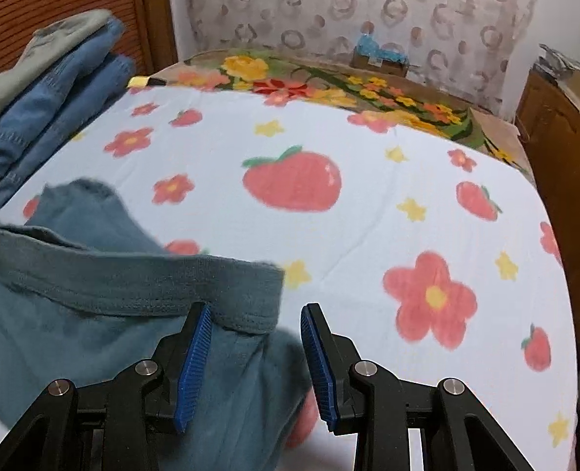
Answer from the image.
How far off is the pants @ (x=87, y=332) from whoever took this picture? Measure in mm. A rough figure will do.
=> Approx. 136 mm.
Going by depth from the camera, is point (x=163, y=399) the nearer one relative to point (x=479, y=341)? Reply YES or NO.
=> YES.
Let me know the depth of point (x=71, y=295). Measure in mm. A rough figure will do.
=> Approx. 145 mm.
